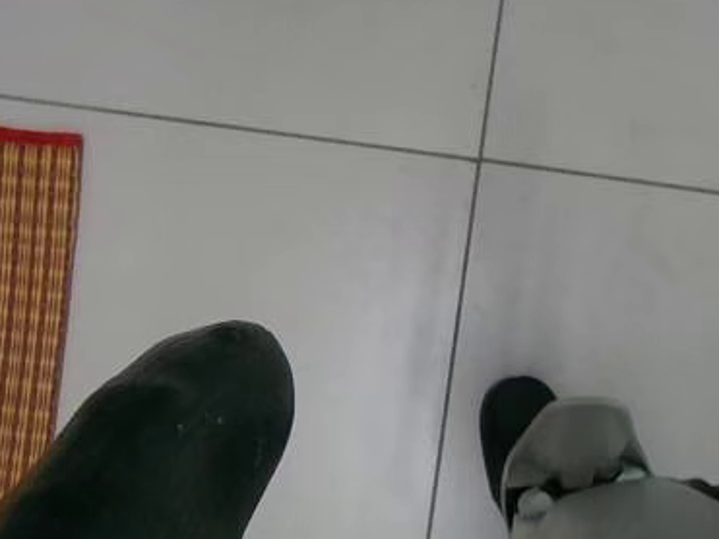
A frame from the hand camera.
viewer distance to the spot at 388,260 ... 25 inches.
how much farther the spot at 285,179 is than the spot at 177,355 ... 22 inches.
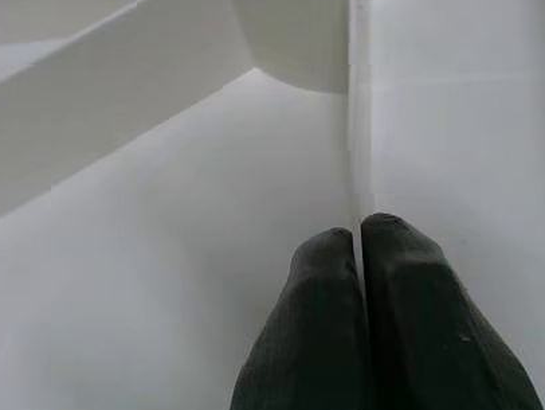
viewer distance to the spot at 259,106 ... 6 inches.
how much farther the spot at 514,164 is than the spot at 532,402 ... 3 inches.
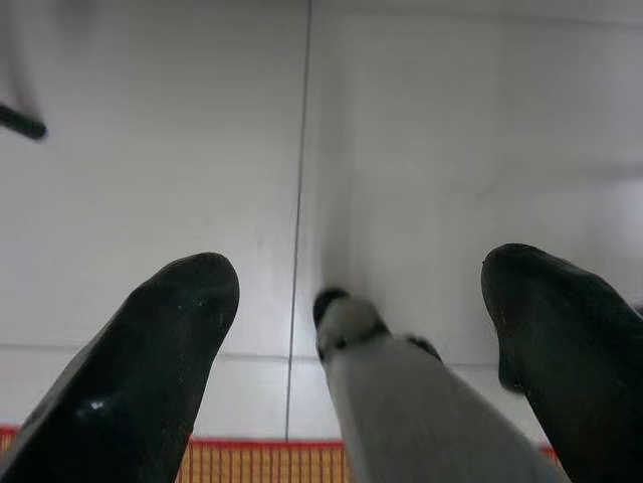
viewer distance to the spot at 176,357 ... 3 inches.
